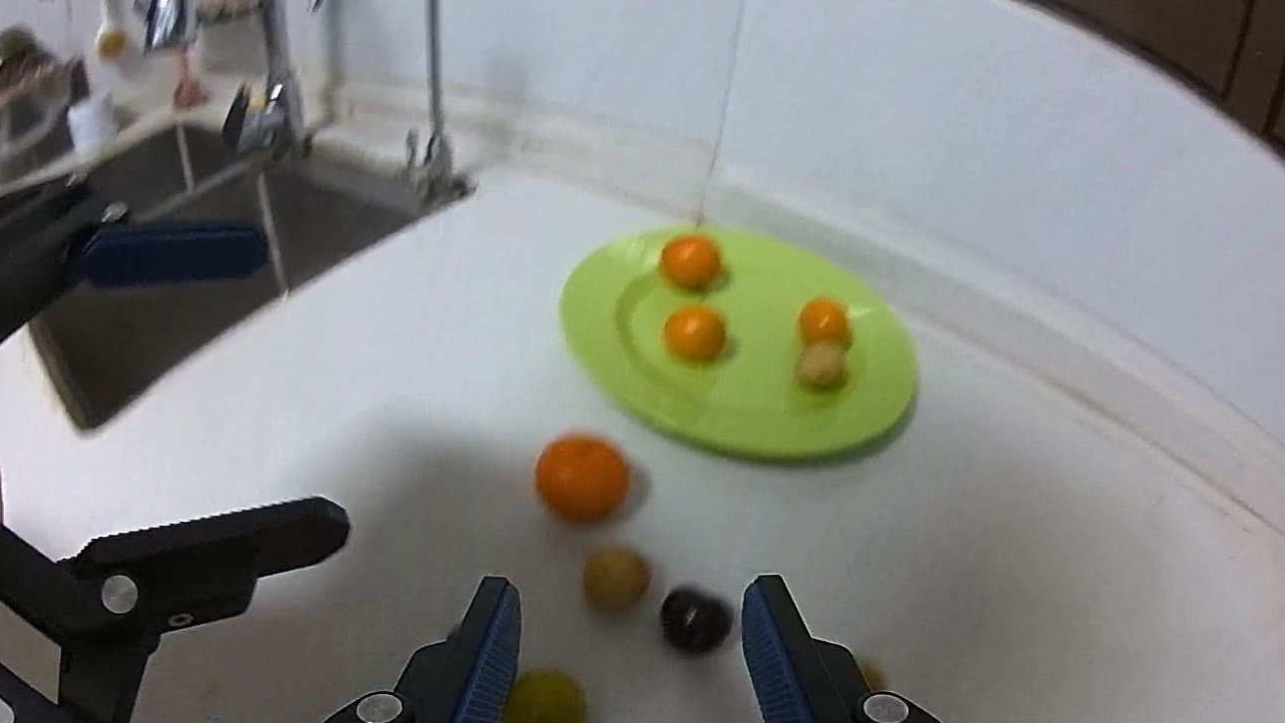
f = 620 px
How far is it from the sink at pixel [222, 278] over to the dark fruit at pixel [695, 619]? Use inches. roughly 8 inches
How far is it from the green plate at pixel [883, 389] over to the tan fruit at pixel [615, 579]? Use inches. roughly 8 inches
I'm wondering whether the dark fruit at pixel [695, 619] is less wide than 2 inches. yes
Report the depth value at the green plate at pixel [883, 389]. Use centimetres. roughly 33 centimetres
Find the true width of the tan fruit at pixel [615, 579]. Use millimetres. roughly 27 millimetres
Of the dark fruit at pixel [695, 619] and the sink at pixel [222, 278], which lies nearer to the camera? the sink
